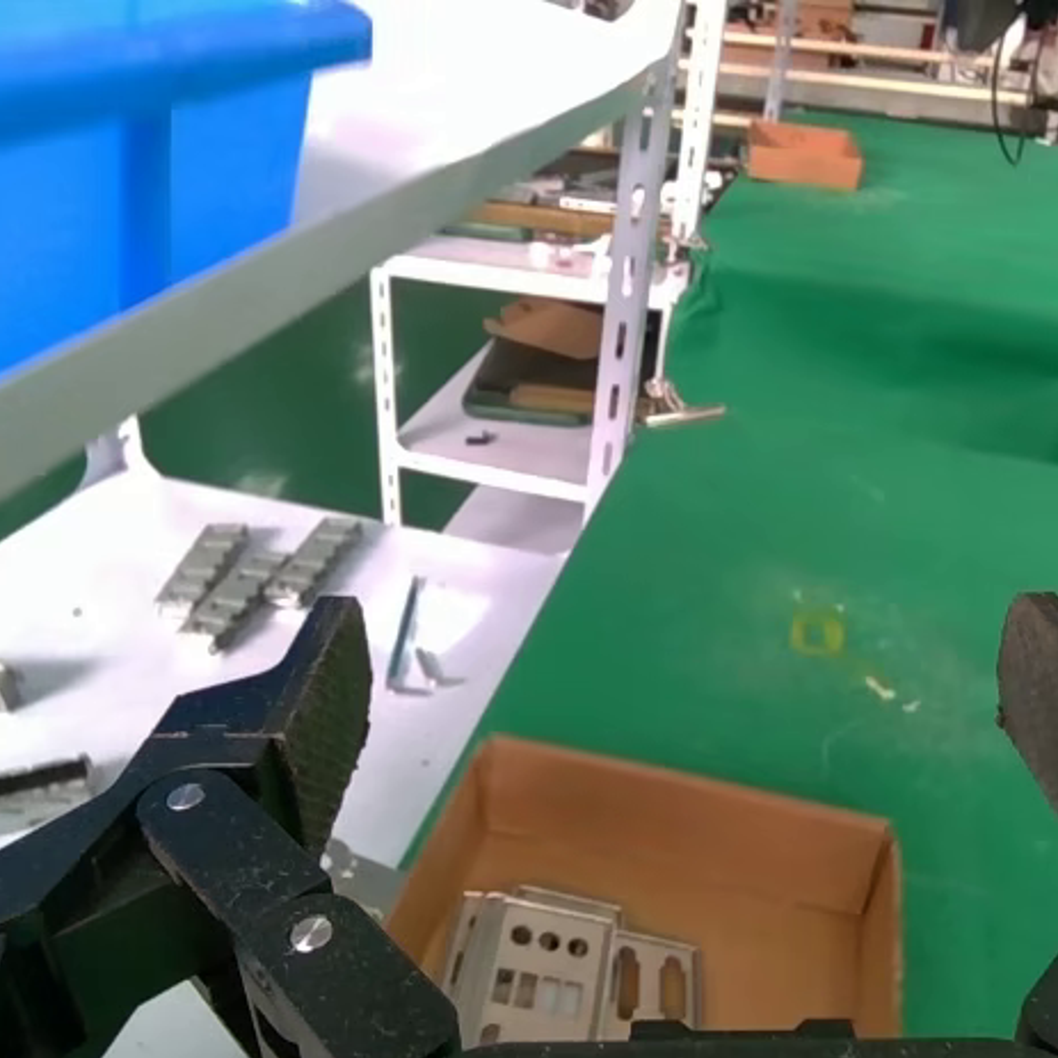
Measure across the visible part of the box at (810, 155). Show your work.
Actual size: about 17.8 cm
Edge pixels: (748, 148), (862, 162)
Size in pixels = sqrt((862 - 748)^2 + (162 - 148)^2) = 115 px
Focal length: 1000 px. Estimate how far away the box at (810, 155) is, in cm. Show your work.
Depth = focal length * actual size / size in pixels = 1000 * 17.8 / 115 = 154.8 cm
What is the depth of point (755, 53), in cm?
275.4
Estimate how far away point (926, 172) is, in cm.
171.3
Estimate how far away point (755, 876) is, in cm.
43.2
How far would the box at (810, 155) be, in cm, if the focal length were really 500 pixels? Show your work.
Depth = focal length * actual size / size in pixels = 500 * 17.8 / 115 = 77.4 cm
